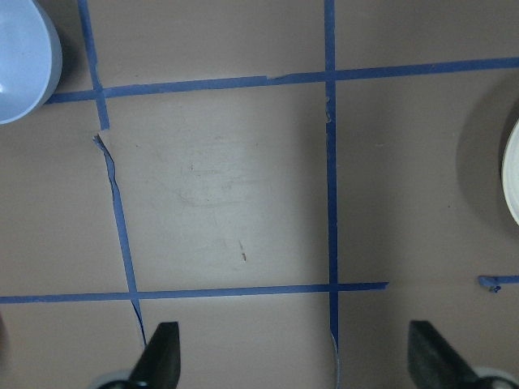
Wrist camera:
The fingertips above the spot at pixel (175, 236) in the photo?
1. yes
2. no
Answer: 2.
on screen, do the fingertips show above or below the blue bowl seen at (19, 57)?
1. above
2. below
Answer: 2.
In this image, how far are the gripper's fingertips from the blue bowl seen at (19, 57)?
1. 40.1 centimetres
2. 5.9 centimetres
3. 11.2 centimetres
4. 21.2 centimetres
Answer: 1.
